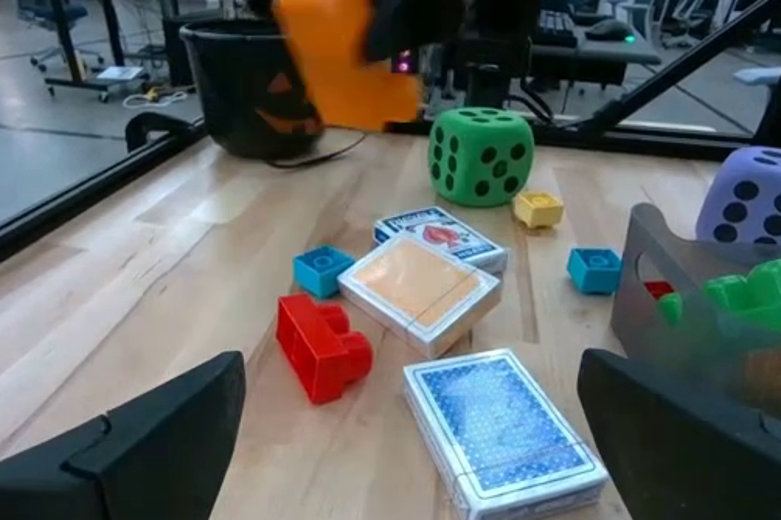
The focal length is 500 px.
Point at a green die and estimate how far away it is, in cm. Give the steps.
Position in the image: (482, 145)
Endpoints: (429, 156), (531, 156)
Apparent size = 531 - 429 = 102 px
Physical size ~ 10.2 cm
Distance from the camera = focal length * physical size / apparent size = 500 * 10.2 / 102 = 50.0 cm
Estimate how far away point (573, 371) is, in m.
0.309
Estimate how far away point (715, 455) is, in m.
0.069
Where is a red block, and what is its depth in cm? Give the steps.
Position in the image: (326, 350)
Endpoints: (287, 359), (349, 326)
Apparent size = sqrt((349 - 287)**2 + (359 - 326)**2) = 70 px
Physical size ~ 4.2 cm
Distance from the camera = focal length * physical size / apparent size = 500 * 4.2 / 70 = 30.0 cm
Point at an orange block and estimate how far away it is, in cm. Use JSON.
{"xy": [364, 97], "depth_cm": 27.2}
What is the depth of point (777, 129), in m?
0.623
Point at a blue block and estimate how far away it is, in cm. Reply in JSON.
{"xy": [320, 264], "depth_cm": 36.4}
